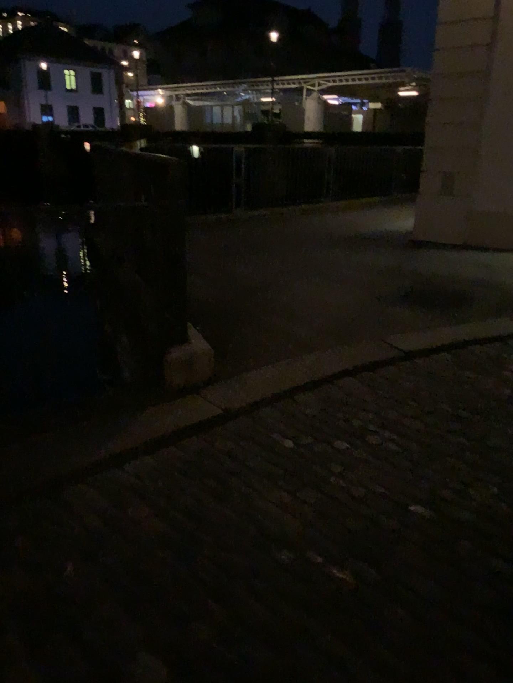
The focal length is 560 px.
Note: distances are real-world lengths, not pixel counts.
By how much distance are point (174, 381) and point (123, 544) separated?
1.27m

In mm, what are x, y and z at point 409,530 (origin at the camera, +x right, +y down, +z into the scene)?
(549, 706, 2021)

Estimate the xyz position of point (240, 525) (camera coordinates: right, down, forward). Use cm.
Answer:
(-5, 70, 206)

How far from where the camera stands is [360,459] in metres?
2.52

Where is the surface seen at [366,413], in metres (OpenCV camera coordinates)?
(0.57, 0.41, 2.93)

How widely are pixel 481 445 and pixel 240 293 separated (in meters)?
2.68

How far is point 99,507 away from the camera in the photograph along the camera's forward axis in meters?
2.19

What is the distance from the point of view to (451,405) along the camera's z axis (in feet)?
9.80

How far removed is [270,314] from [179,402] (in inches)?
59.9

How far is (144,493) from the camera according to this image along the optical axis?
2.28 meters

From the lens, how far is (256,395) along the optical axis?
10.3 ft

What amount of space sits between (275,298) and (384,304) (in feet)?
2.95

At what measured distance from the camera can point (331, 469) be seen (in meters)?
2.44

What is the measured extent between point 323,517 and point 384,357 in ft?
5.57

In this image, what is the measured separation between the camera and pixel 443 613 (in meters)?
1.65

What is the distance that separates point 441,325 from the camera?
4176 millimetres

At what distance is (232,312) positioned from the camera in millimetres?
4363
